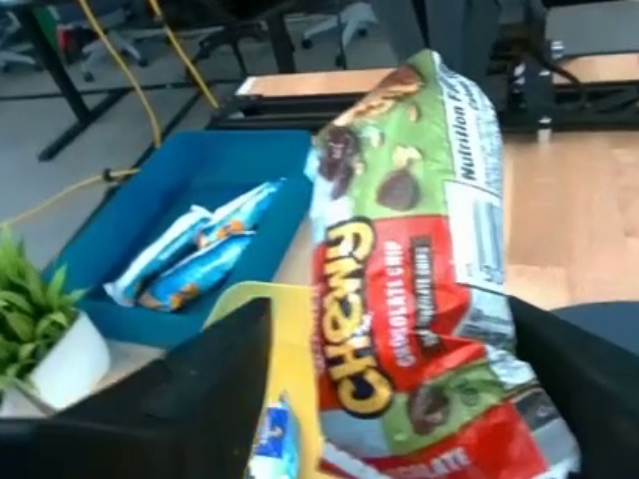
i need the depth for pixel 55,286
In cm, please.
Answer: Close to 36.3cm.
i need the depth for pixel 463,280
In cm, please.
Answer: Close to 8.4cm.
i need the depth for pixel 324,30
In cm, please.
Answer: Close to 316.5cm.
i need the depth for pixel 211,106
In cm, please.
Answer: Close to 275.2cm.
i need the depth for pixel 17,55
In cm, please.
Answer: Close to 405.5cm.
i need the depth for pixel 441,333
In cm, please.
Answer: Close to 8.2cm.
